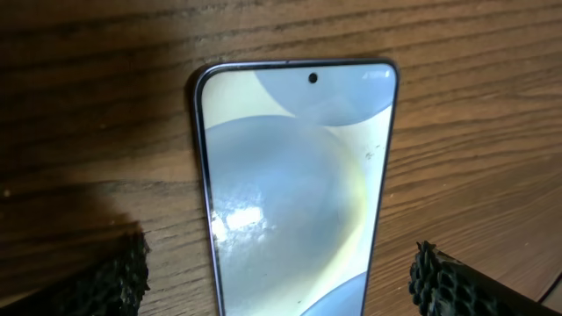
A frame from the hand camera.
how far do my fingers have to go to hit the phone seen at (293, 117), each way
That's 0.2 inches to the right, 1.6 inches up and 0.9 inches forward.
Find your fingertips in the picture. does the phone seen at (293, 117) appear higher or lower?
The phone seen at (293, 117) is higher in the picture.
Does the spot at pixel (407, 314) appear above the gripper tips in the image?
No.
